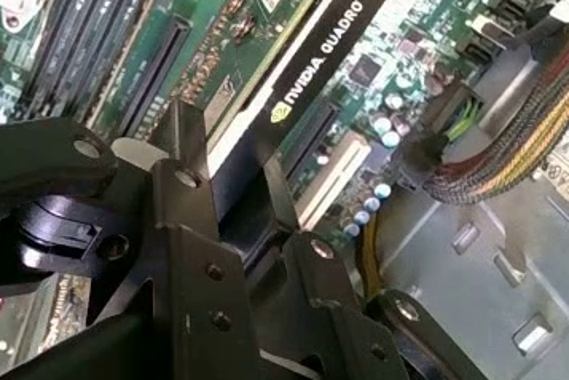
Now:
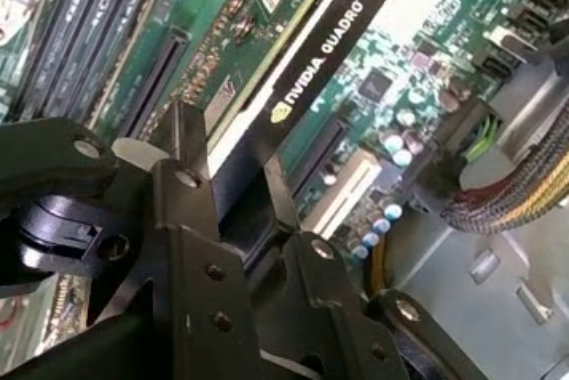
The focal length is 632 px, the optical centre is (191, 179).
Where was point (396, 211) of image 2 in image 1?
[385, 190]
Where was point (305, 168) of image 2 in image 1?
[298, 149]
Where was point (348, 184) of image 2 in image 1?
[339, 163]
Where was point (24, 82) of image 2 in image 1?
[37, 67]
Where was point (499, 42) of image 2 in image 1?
[480, 29]
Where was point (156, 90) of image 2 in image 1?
[160, 75]
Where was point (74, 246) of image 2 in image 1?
on the gripper
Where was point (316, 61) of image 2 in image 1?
moved
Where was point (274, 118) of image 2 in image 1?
moved
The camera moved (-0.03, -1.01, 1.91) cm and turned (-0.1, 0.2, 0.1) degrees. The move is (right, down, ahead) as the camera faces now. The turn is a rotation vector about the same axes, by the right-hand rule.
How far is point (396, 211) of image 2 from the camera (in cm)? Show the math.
In image 1: (385, 190)
Lens distortion: small
Corrected for the turn = (385, 190) rotated by (0.1, -0.2, -0.1) degrees = (383, 189)
Disparity in y = 189 - 211 = -22 px
Pixels from centre = 189 - 179 = 10 px
Depth = (focal length · move down - pixels from centre · move ahead) / disparity = (632 · (-1.01) - 10 · 1.91) / (-22) = (-638.32 - 19.1) / (-22) = -657.42 / (-22) = 29.9 cm
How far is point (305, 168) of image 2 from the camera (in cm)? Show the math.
In image 1: (298, 149)
Lens distortion: small
Corrected for the turn = (298, 149) rotated by (0.1, -0.2, -0.1) degrees = (296, 148)
Disparity in y = 148 - 168 = -20 px
Pixels from centre = 148 - 179 = -31 px
Depth = (focal length · move down - pixels from centre · move ahead) / disparity = (632 · (-1.01) - (-31) · 1.91) / (-20) = (-638.32 - (-59.21)) / (-20) = -579.11 / (-20) = 29.0 cm
